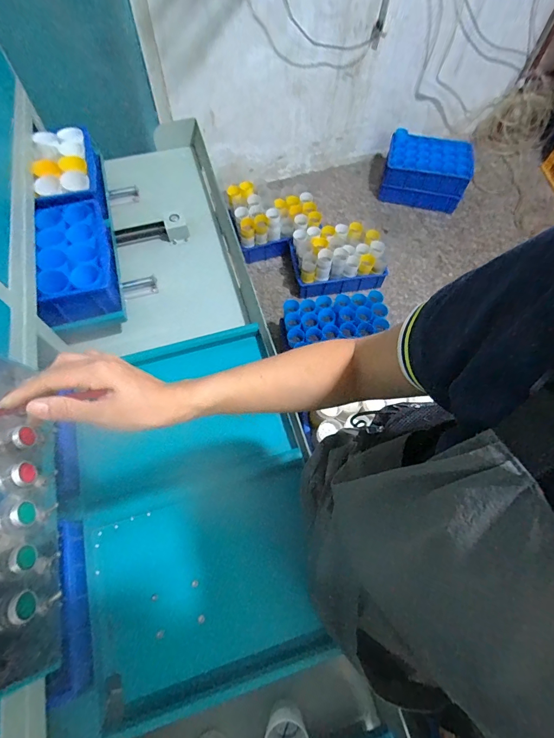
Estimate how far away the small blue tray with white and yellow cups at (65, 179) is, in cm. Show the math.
Edge pixels: (34, 133), (107, 218)
Physical span: about 28.5 cm
Apparent span = sqrt((107 - 34)^2 + (218 - 133)^2) = 112 px
Focal length: about 360 px
Distance = focal length * physical span / apparent span = 360 * 28.5 / 112 = 91.6 cm
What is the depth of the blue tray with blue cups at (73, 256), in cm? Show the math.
Edge pixels: (75, 201), (75, 327)
Physical span: about 28.3 cm
Apparent span = 327 - 201 = 126 px
Distance = focal length * physical span / apparent span = 360 * 28.3 / 126 = 80.9 cm
